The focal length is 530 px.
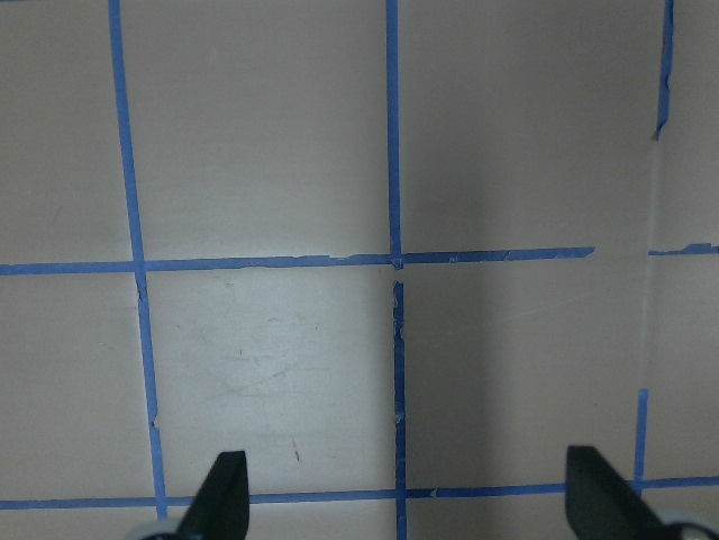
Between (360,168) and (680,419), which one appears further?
(680,419)

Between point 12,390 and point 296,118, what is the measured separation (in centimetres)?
37.6

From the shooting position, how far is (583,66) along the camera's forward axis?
0.459 m

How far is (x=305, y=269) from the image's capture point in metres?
0.487

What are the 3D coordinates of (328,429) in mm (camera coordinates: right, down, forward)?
(-39, 157, 516)

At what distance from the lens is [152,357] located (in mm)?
500

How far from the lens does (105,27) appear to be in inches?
17.54

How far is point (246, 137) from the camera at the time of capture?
0.465m

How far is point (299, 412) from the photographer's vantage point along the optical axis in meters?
0.512

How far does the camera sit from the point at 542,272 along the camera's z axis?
49.2 cm

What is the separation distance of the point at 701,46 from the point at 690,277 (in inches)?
8.12

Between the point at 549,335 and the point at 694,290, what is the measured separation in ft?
0.469

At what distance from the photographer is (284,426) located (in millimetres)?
515

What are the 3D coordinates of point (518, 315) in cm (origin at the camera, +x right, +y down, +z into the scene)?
(14.2, 4.4, 49.9)

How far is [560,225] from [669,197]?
102mm

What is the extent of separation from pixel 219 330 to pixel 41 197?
0.650 ft

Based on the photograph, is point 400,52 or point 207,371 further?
point 207,371

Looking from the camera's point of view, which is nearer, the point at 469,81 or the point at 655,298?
the point at 469,81

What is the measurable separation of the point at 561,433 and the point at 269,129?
1.324 ft

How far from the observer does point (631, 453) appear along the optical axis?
527 millimetres

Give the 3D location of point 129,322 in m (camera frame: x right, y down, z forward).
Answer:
(-0.224, 0.050, 0.493)
